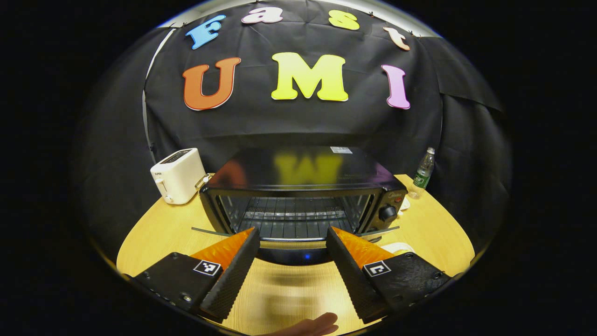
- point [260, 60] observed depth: 45 cm
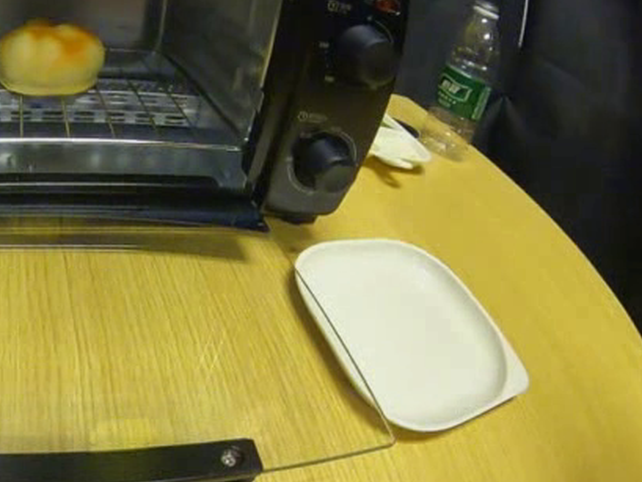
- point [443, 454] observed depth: 22 cm
